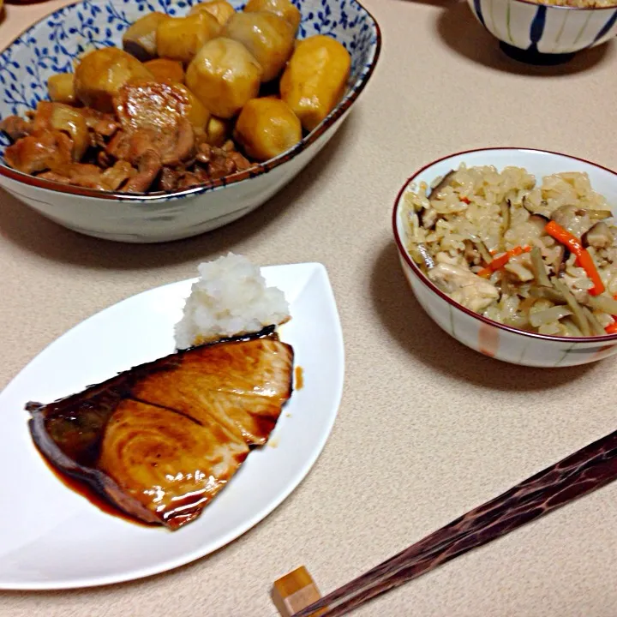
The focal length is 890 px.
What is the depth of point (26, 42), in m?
0.530
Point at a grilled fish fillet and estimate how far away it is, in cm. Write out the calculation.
Pixel: (170, 427)
Opposite edges: (60, 470), (291, 375)
Span in the image = sqrt((291 - 60)**2 + (470 - 375)**2) = 250 px
True span ~ 11.2 cm
Depth = focal length * true span / span in the image = 890 * 11.2 / 250 = 39.9 cm
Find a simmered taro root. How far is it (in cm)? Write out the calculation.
Pixel: (315, 79)
Opposite edges: (302, 126), (328, 37)
Span in the image = sqrt((328 - 302)**2 + (126 - 37)**2) = 93 px
True span ~ 5.4 cm
Depth = focal length * true span / span in the image = 890 * 5.4 / 93 = 51.7 cm
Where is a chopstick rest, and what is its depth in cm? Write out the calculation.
Pixel: (296, 592)
Opposite edges: (274, 603), (314, 583)
Span in the image = sqrt((314 - 274)**2 + (603 - 583)**2) = 45 px
True span ~ 1.9 cm
Depth = focal length * true span / span in the image = 890 * 1.9 / 45 = 37.6 cm
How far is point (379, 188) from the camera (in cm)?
54.6
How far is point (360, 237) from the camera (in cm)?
51.0
